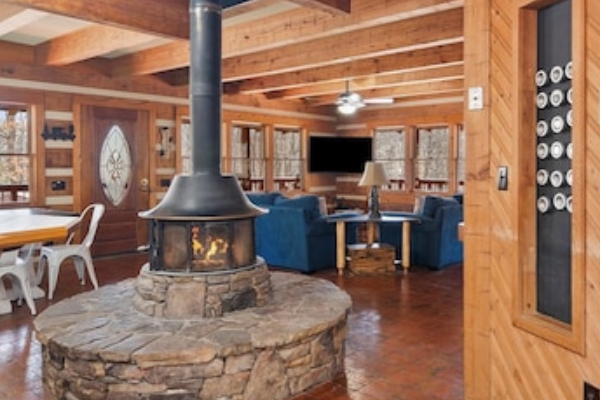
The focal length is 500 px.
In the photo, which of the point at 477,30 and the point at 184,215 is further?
the point at 184,215

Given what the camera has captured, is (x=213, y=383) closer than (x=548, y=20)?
No

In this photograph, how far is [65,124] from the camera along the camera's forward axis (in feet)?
22.6

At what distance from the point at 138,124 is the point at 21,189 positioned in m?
1.65

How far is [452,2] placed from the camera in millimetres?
3390

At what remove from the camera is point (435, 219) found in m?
5.89

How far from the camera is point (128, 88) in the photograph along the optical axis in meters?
7.33

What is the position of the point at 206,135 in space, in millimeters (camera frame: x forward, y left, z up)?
(3491, 610, 452)

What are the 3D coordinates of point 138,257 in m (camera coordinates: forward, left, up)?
(7.23, 2.12, -0.73)

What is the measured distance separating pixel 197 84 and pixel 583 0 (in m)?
2.46

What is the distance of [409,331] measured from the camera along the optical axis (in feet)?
12.8

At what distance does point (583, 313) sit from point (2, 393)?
310cm

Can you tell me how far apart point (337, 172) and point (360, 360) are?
7.63 metres

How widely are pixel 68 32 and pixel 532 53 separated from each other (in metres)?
5.32

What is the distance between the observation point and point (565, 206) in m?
2.02

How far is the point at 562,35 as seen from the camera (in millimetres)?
2001

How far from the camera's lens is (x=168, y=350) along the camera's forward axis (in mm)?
2747

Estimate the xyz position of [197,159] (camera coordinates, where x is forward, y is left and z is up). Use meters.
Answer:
(3.52, 0.67, 0.29)

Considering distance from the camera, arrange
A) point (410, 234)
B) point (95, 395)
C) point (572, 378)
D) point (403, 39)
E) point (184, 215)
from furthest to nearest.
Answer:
1. point (410, 234)
2. point (403, 39)
3. point (184, 215)
4. point (95, 395)
5. point (572, 378)

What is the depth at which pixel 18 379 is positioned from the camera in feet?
11.1

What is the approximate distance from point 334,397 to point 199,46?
2.37 m

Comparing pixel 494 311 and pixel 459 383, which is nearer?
pixel 494 311

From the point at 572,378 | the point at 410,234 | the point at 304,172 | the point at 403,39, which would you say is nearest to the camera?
the point at 572,378
